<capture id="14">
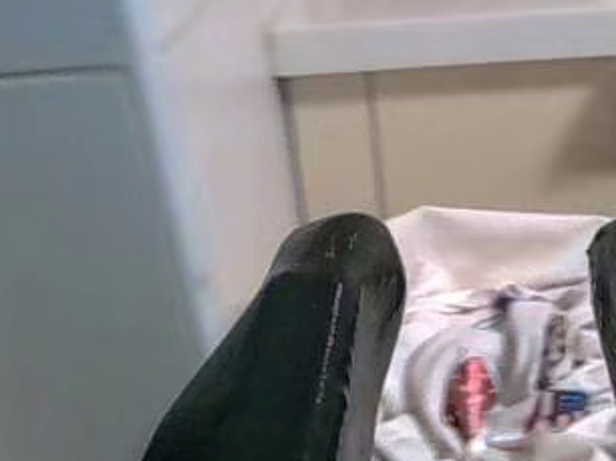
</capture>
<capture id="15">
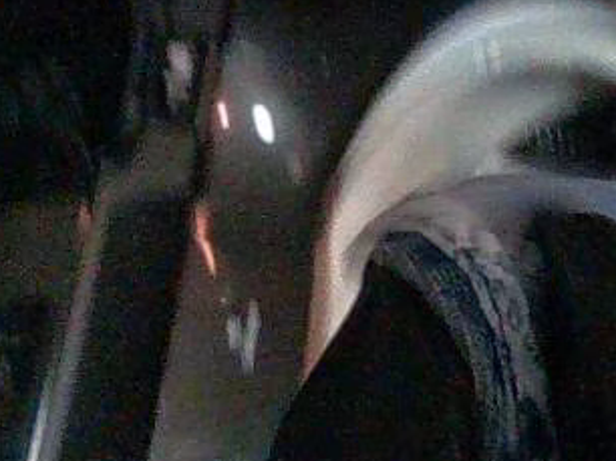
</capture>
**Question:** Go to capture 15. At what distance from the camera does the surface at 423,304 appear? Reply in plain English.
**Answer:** 2.9 inches or so.

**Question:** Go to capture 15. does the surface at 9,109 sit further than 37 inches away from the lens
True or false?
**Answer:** false

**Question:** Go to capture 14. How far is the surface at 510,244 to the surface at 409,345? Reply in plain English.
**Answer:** Roughly 4.6 inches.

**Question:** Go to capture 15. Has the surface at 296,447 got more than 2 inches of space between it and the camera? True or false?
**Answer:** true

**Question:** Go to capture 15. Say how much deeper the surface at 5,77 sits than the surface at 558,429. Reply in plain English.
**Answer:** The surface at 5,77 is farther by 13.0 inches.

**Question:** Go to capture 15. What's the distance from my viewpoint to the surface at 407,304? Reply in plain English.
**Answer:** The camera is 2.9 inches from the surface at 407,304.

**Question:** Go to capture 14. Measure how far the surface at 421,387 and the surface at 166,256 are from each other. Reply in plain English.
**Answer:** Just about 5.7 inches.

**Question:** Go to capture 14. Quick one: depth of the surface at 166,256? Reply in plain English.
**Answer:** Around 14.4 inches.

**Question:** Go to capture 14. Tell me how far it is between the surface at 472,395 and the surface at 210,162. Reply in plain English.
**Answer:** It's about 6.8 inches.

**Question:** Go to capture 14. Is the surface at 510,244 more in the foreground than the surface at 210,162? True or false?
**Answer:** false

